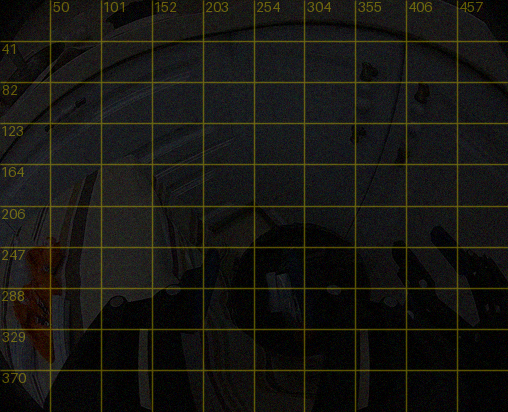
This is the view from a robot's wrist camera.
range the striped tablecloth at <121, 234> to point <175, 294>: 126mm
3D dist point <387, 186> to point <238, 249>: 611mm
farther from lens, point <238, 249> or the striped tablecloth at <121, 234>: Point <238, 249>
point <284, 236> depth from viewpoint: 413mm
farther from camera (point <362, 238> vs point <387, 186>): Point <362, 238>
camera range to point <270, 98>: 384mm
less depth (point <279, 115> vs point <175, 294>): Point <175, 294>
